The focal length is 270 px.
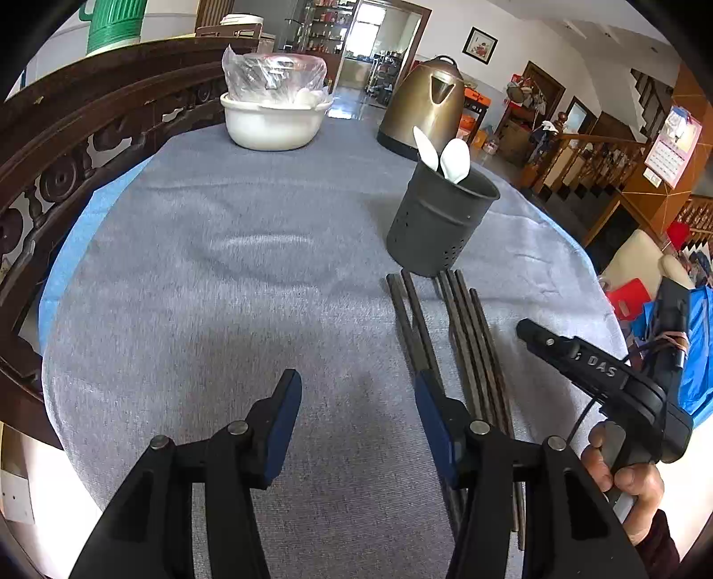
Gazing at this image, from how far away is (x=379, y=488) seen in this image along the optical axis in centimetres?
13.9

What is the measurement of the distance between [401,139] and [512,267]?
0.315 metres

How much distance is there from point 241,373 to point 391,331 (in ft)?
0.379

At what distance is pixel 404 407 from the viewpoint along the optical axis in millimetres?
177

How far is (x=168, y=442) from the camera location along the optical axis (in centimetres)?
6.4

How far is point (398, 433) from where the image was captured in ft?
0.540

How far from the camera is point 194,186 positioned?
263 millimetres

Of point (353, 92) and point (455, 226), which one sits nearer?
point (455, 226)

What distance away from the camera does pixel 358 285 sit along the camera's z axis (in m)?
0.232

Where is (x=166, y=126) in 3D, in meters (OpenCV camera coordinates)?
(-0.353, -0.336, 0.336)

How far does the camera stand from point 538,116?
3174 mm

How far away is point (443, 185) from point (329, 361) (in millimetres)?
158

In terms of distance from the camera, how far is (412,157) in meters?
0.463

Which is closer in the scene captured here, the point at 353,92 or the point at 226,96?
the point at 226,96

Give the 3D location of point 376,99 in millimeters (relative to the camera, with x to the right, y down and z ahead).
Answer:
(341, -3421, 3597)

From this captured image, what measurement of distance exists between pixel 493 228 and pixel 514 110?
494.6 cm

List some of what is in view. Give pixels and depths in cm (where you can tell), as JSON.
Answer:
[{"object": "dark grey perforated utensil holder", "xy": [439, 223], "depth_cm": 21.5}, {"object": "white bowl", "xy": [272, 125], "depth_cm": 31.3}, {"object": "carved wooden rail", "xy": [67, 147]}, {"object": "brass-coloured kettle", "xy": [428, 103], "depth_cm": 38.3}]

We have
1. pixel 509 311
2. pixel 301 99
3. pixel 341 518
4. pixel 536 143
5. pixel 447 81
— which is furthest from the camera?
pixel 536 143
